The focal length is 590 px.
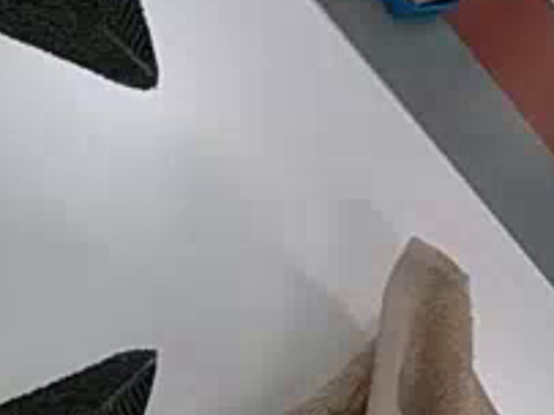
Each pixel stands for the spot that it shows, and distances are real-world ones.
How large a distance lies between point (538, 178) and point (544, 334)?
1.652 m

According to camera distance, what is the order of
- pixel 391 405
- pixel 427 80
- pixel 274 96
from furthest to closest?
pixel 427 80 > pixel 274 96 > pixel 391 405

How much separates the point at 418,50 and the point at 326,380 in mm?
1674

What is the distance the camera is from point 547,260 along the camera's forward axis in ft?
5.697

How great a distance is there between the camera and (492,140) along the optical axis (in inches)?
72.20

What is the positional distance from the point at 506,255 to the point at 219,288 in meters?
0.223

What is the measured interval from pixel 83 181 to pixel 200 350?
3.85 inches

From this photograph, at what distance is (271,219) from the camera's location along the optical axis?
1.109ft

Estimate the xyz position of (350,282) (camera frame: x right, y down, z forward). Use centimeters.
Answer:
(4.4, 4.4, 34.6)

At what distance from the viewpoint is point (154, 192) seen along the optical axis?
314mm

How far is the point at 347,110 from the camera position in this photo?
0.396m

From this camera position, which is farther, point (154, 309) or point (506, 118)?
point (506, 118)

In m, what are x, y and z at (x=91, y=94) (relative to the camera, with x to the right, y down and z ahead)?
(-0.091, -0.057, 0.318)

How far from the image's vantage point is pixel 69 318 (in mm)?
275

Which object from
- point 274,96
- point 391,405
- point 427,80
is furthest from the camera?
point 427,80

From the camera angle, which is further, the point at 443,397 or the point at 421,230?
the point at 421,230

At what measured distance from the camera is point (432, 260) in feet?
1.000

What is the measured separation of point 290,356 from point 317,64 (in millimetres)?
196

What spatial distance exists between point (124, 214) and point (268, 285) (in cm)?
8.1

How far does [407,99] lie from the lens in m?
1.708

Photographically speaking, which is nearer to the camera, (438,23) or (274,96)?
(274,96)

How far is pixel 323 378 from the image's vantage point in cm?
31.5

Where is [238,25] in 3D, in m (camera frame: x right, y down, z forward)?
(-0.022, -0.113, 0.378)
